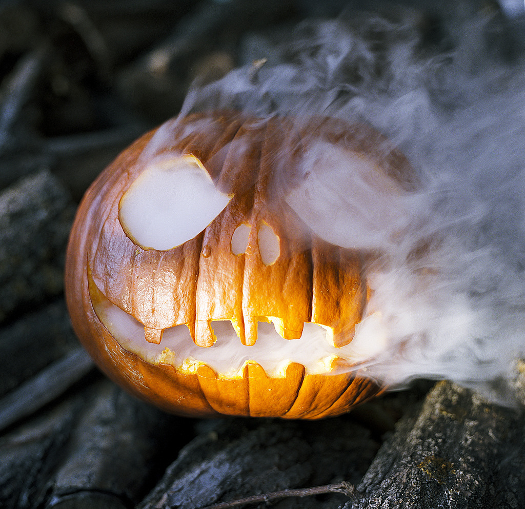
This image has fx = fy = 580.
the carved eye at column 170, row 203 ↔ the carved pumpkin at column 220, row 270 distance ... 6.8 cm
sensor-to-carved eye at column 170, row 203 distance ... 43.8 cm
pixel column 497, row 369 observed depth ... 48.1 cm
